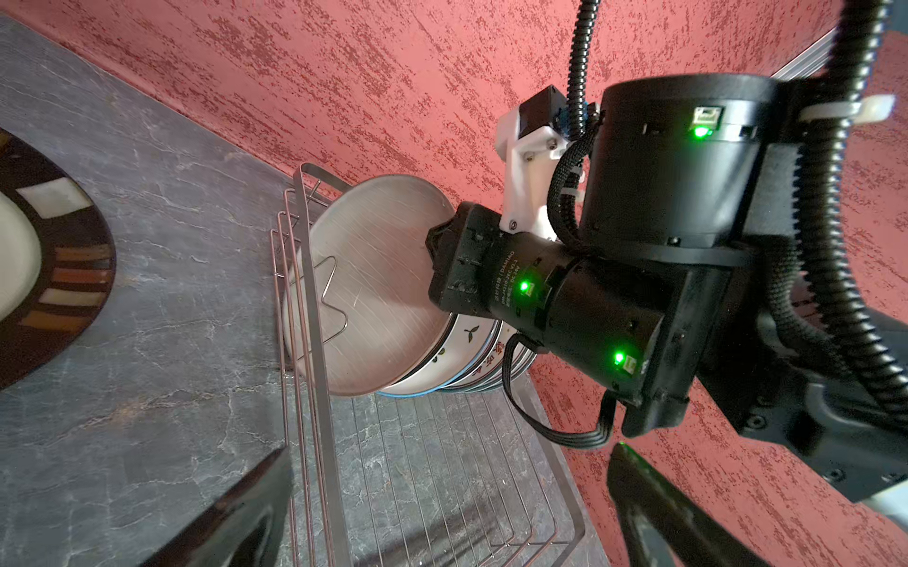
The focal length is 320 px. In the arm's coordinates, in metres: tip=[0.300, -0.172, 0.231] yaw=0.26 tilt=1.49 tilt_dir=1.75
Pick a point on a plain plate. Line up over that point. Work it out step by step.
Plain plate: at (379, 290)
Where the gripper would land: below the picture
Gap right in the picture ~ 0.010 m
Gap up in the picture ~ 0.195 m
Picture right, in the arm's axes = (cos(yaw), sin(yaw)) = (cos(0.26), sin(0.26)) = (0.966, 0.257)
Picture up, in the arm's axes = (-sin(yaw), cos(yaw)) = (-0.257, 0.966)
Move = gap right * picture right + gap up * picture up = 0.010 * (0.966, 0.257) + 0.195 * (-0.257, 0.966) = (-0.040, 0.191) m
Target = tip + move = (0.300, -0.172) + (-0.040, 0.191) = (0.260, 0.019) m
Distance to move = sqrt((-0.040)**2 + 0.191**2) = 0.195 m
Already lined up (within 0.02 m)? 0.195 >= 0.02, so no
